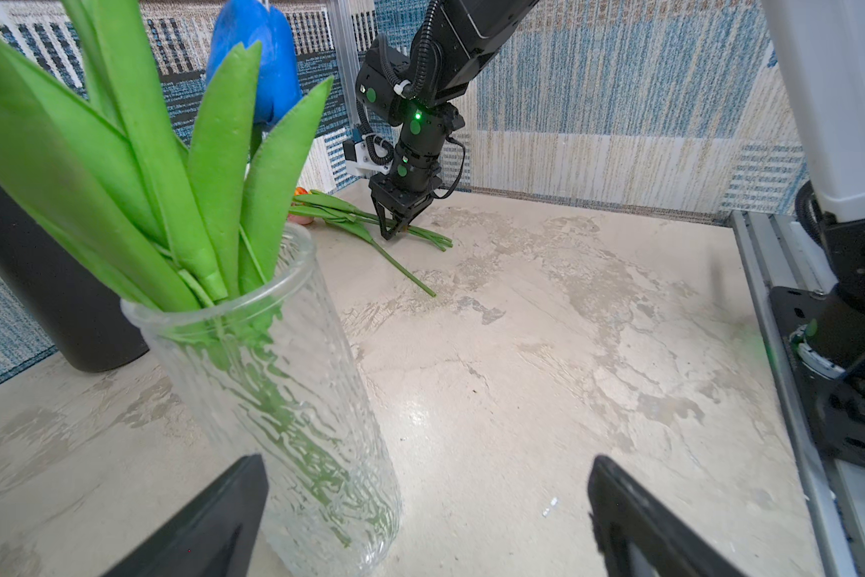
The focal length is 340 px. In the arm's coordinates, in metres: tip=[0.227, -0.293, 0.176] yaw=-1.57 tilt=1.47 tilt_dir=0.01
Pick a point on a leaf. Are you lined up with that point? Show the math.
Leaf: at (224, 122)
Where the gripper would land if lowered vertically: below the image
Offset right in the image ≈ -0.055 m
Offset up in the image ≈ 0.069 m
Image right, in the arm's axes = (cos(yaw), sin(yaw)) = (cos(-1.57), sin(-1.57)) = (0.001, -1.000)
Image up, in the arm's axes = (-sin(yaw), cos(yaw)) = (1.000, 0.001)
Move = offset right × image right + offset up × image up = -0.055 × (0.001, -1.000) + 0.069 × (1.000, 0.001) = (0.069, 0.055) m
New position = tip + move = (0.227, -0.293) + (0.069, 0.055) = (0.296, -0.238) m
Distance to move = √(0.069² + 0.055²) = 0.088 m
Lined up (within 0.02 m)? 0.088 ≥ 0.02, so no
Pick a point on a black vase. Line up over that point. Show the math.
Black vase: at (64, 297)
Where the gripper would land if lowered vertically: below the image
Offset right in the image ≈ -0.358 m
Offset up in the image ≈ 0.224 m
Image right, in the arm's axes = (cos(yaw), sin(yaw)) = (cos(-1.57), sin(-1.57)) = (0.001, -1.000)
Image up, in the arm's axes = (-sin(yaw), cos(yaw)) = (1.000, 0.001)
Move = offset right × image right + offset up × image up = -0.358 × (0.001, -1.000) + 0.224 × (1.000, 0.001) = (0.224, 0.358) m
New position = tip + move = (0.227, -0.293) + (0.224, 0.358) = (0.451, 0.065) m
Distance to move = √(0.224² + 0.358²) = 0.422 m
Lined up before the move (within 0.02 m)? 0.422 ≥ 0.02, so no
